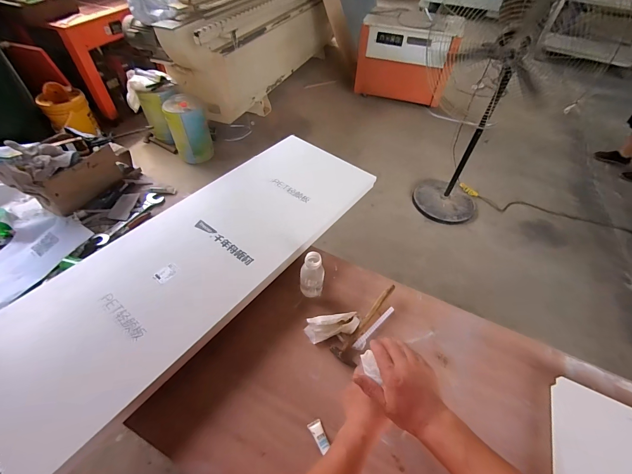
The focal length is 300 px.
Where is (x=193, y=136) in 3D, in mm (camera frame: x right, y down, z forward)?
(-928, -757, 2239)

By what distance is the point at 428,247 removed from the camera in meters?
2.053

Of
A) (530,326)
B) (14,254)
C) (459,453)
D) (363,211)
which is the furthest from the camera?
(363,211)

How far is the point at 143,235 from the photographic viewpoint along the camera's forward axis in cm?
82.2

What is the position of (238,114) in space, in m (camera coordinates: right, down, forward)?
(-0.683, -1.082, 2.625)

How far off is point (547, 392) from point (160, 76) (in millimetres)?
2695

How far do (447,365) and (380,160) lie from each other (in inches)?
67.54

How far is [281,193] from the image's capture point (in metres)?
0.939

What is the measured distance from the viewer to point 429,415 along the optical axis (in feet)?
1.416

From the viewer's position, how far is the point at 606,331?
5.106 feet

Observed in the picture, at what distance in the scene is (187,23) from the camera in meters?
1.797

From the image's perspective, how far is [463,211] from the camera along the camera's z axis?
2157 mm

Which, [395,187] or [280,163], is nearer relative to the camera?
[280,163]

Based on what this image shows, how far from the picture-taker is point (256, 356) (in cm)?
69.4

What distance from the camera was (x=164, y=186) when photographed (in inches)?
41.92

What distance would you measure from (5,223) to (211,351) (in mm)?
727

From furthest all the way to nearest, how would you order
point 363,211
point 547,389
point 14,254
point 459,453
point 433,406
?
point 363,211
point 14,254
point 547,389
point 433,406
point 459,453

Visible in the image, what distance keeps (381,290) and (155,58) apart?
230.6 centimetres

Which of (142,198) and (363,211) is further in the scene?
(363,211)

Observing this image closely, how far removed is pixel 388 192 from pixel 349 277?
1.454 metres

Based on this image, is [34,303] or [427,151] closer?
[34,303]

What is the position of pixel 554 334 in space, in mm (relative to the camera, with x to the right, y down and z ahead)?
(1259, 513, 1563)

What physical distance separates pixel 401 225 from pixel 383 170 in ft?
1.416
